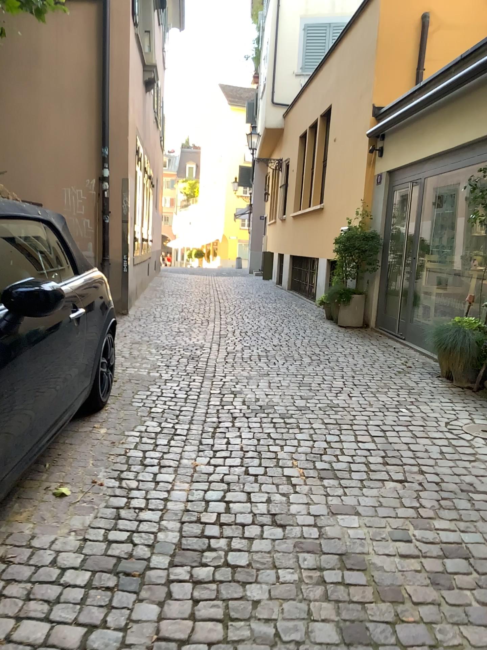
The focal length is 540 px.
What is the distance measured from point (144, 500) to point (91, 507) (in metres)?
0.26

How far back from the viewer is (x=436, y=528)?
2.45 meters

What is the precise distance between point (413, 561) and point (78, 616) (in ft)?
4.30

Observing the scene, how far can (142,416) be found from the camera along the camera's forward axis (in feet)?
12.7

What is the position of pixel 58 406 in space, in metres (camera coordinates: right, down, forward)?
(-0.92, 0.44, 2.70)

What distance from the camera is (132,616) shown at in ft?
6.05

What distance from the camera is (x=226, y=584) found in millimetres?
2023

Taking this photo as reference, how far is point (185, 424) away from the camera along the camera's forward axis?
12.4ft

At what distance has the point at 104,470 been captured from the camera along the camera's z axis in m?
2.95

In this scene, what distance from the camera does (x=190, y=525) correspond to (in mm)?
2438

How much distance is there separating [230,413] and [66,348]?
163cm

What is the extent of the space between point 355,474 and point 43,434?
1.67 metres

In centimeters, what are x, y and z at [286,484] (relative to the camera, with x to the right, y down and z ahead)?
(24, 89, 287)

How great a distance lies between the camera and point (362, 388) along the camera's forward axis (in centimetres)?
472

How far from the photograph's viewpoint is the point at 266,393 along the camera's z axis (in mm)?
4543

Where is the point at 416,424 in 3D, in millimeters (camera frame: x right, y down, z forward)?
(1228, 751, 3814)

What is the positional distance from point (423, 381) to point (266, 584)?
133 inches

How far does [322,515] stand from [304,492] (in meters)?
0.24
